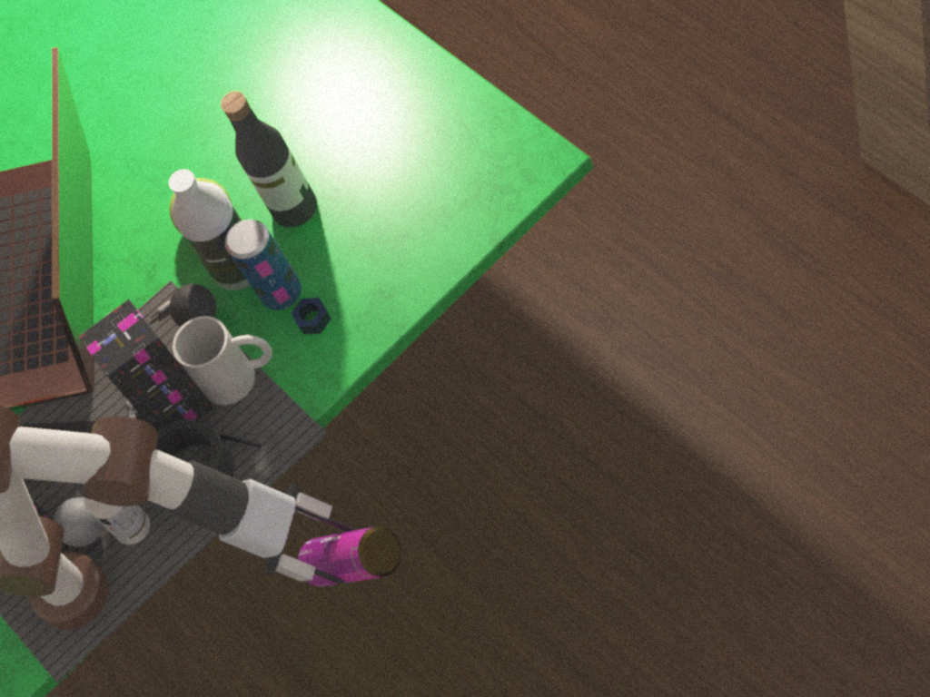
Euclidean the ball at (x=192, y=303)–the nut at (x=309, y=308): 0.14 m
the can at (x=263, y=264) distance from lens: 2.33 m
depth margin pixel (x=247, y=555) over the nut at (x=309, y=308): 0.81 m
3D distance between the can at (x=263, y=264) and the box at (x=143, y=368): 0.19 m
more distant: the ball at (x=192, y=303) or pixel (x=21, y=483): the ball at (x=192, y=303)
